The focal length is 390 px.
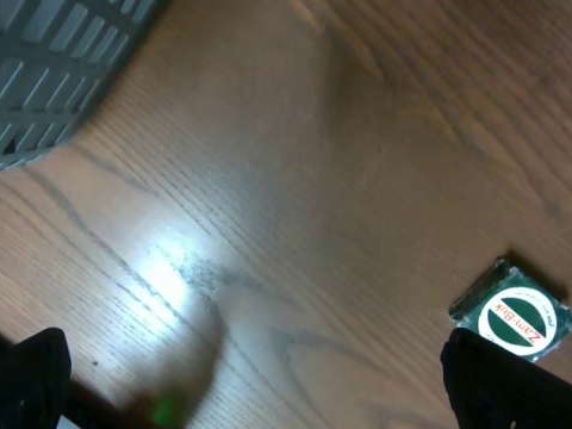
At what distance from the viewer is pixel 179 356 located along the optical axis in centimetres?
34.0

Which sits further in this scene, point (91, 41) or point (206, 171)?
point (206, 171)

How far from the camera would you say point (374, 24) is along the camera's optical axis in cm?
29.4

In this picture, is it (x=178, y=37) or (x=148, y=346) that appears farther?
(x=148, y=346)

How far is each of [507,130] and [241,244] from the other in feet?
0.736

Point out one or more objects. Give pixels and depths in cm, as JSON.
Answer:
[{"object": "packet", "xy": [513, 312], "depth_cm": 30.6}]

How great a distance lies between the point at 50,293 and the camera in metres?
0.330

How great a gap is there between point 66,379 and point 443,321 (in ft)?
1.013

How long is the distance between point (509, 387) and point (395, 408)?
31.5 cm

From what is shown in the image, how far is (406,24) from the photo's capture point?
0.295 meters

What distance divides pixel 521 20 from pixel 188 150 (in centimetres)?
26.5

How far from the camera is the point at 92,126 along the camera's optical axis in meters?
0.305

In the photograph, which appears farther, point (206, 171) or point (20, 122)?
point (206, 171)

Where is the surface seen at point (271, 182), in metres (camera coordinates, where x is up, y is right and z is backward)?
(0.026, -0.013, -0.314)

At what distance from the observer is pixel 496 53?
29.9 centimetres

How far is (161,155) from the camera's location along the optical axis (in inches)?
12.18

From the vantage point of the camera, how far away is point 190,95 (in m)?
0.302

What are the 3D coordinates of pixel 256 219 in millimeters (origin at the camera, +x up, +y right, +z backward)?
(-4, -25, -319)
